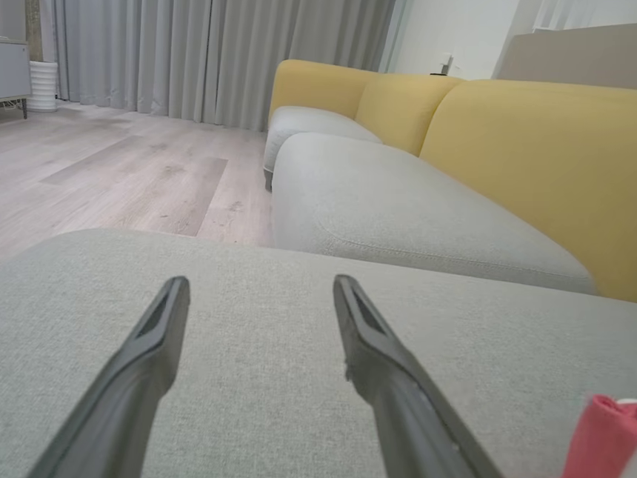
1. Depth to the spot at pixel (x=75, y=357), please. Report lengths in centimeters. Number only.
21.9
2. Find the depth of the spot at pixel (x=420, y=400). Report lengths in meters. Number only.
0.068
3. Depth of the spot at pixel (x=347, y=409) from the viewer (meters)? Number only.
0.232
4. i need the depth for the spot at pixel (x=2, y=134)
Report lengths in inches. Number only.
72.9
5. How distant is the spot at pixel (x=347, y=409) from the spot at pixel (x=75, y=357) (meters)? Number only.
0.185
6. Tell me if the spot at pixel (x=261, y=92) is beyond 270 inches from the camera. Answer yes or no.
no
